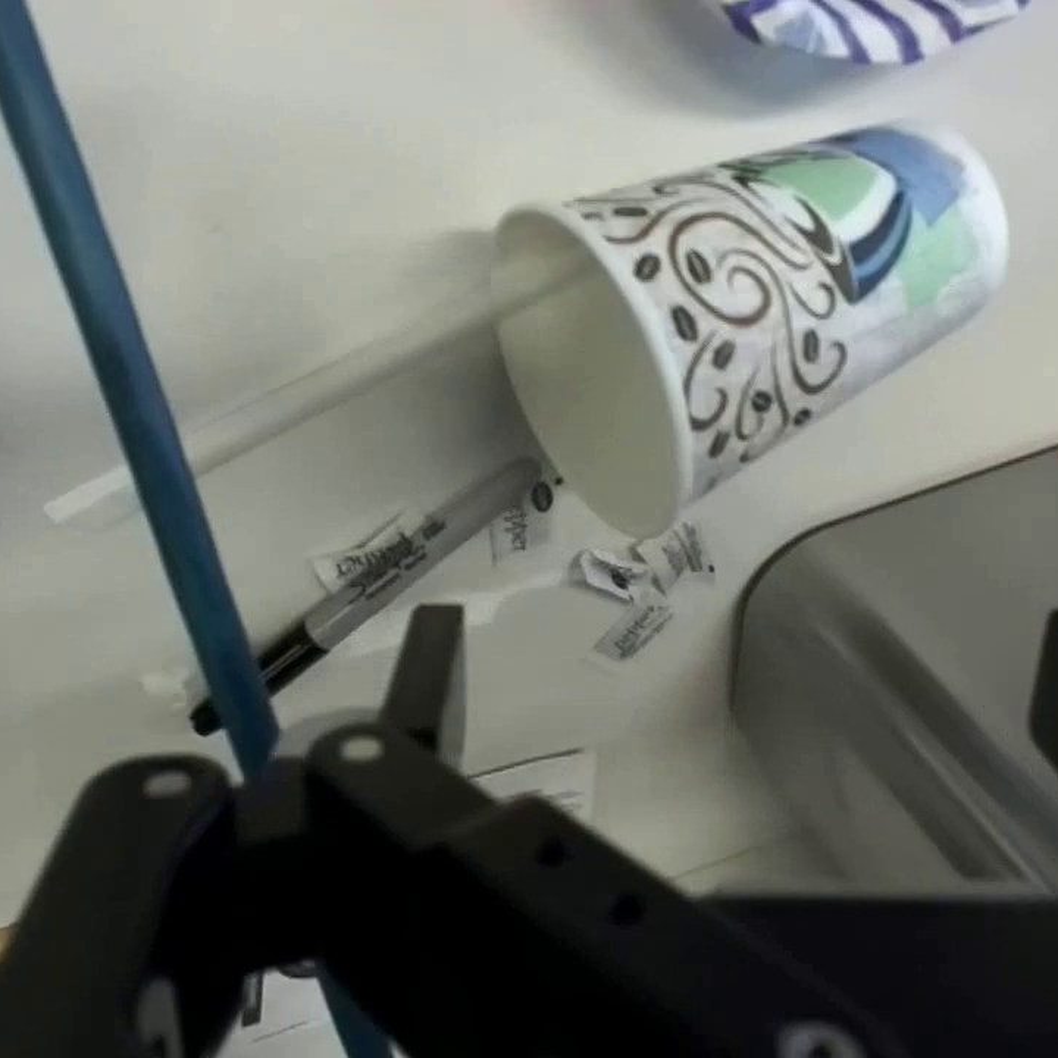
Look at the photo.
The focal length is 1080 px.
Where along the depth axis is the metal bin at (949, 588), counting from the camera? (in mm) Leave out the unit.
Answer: 380
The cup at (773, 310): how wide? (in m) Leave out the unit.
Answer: 0.065
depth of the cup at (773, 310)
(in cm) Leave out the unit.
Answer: 23.5
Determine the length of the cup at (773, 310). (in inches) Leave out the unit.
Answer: 5.1
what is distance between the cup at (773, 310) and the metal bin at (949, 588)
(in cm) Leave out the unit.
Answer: 18.5
